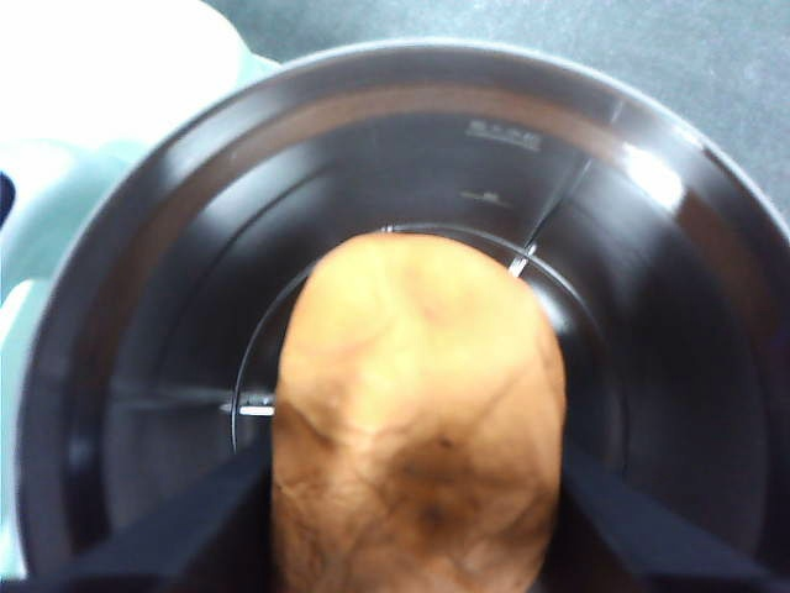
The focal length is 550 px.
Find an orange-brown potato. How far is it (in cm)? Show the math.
Location: (421, 408)
Edge pixels: (277, 413), (564, 413)
Apparent size = 564 - 277 = 287 px
Physical size ≈ 4.2 cm
Depth = focal length * physical size / apparent size = 550 * 4.2 / 287 = 8.0 cm
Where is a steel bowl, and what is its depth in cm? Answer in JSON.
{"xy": [111, 246], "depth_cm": 10.7}
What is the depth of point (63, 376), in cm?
10.5
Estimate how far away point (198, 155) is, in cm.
10.8
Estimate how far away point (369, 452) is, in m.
0.07
